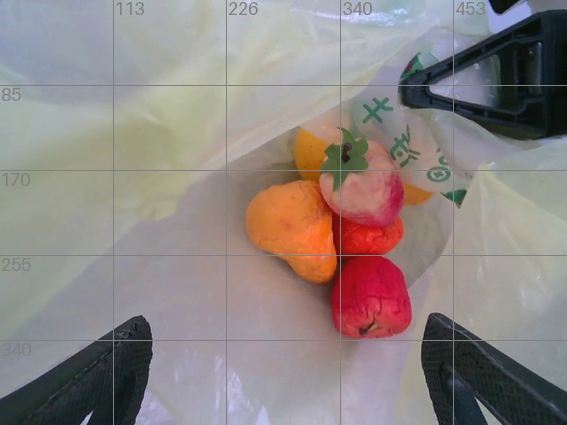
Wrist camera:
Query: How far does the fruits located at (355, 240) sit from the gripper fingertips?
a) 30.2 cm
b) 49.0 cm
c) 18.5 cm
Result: c)
